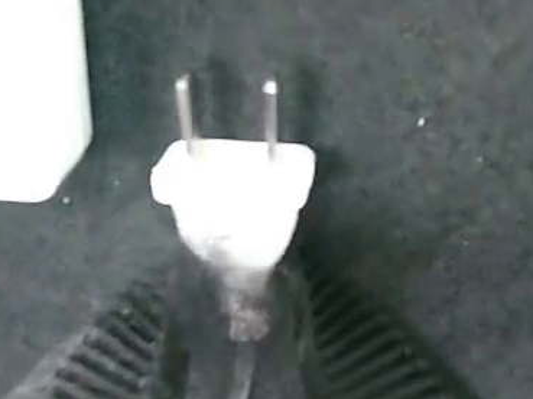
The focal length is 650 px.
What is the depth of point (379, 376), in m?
0.094
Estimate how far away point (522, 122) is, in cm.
10.4
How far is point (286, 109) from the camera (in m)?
0.105
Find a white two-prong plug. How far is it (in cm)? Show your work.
Location: (234, 192)
Opposite edges: (150, 182), (297, 221)
Size in the image = √((297 - 150)² + (221 - 182)²) = 152 px
Actual size ≈ 2.5 cm
Depth = focal length × actual size / size in the image = 650 × 2.5 / 152 = 10.7 cm
